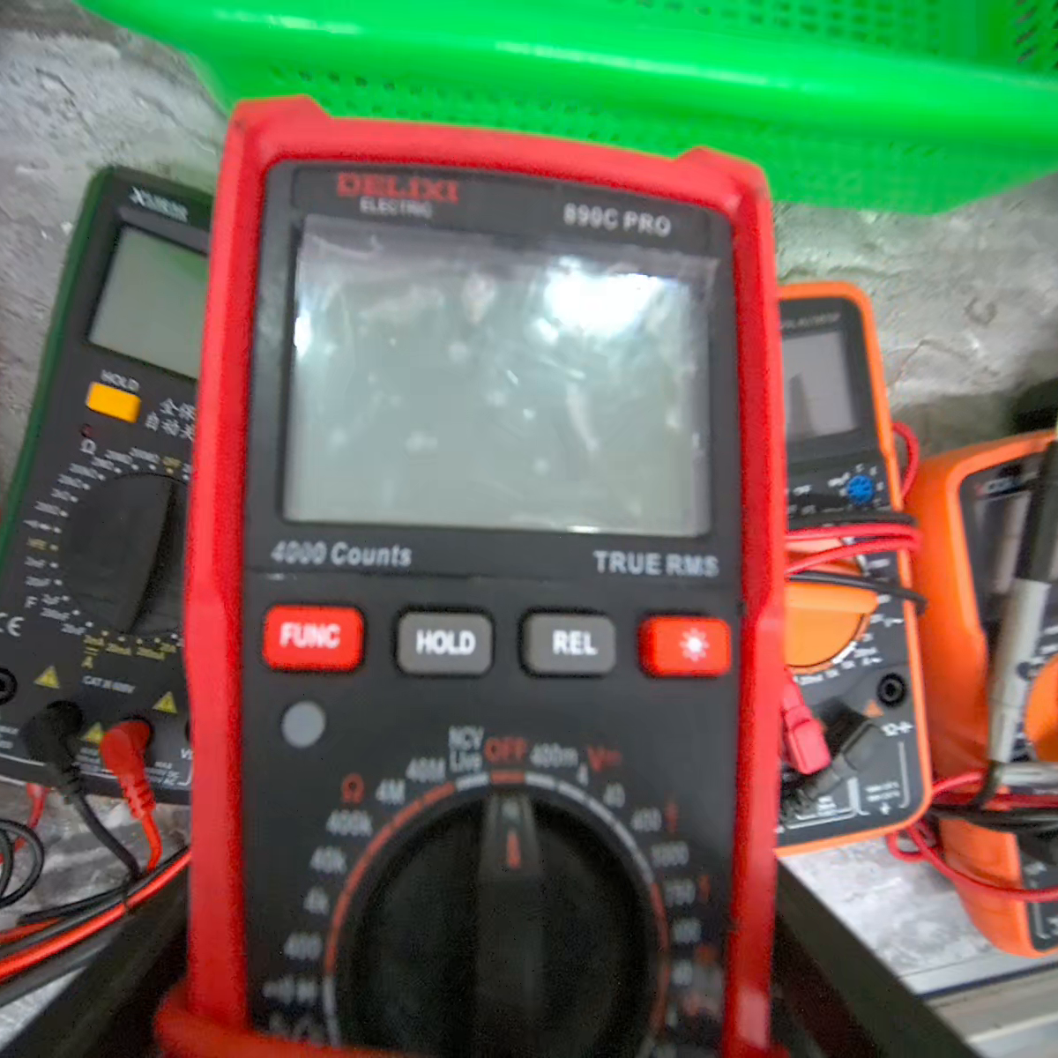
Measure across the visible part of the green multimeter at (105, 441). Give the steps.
True span ≈ 14.3 cm
Edge pixels: (73, 702), (139, 171)
Span in pixels = √((139 - 73)² + (702 - 171)²) = 535 px
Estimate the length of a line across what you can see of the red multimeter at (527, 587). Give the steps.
True span ≈ 6.9 cm
Edge pixels: (187, 575), (781, 596)
Span in pixels = √((781 - 187)² + (596 - 575)²) = 594 px
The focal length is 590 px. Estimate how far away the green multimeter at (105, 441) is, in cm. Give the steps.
Distance = focal length · true span / span in pixels = 590 · 14.3 / 535 = 15.8 cm
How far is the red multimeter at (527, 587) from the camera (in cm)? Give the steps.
Distance = focal length · true span / span in pixels = 590 · 6.9 / 594 = 6.9 cm
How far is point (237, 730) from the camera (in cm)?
6.5
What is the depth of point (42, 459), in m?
0.165
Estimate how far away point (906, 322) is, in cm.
24.4
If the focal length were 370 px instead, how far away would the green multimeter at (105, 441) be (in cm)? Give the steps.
Distance = focal length · true span / span in pixels = 370 · 14.3 / 535 = 9.9 cm
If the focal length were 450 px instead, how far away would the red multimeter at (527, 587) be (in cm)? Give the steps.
Distance = focal length · true span / span in pixels = 450 · 6.9 / 594 = 5.2 cm
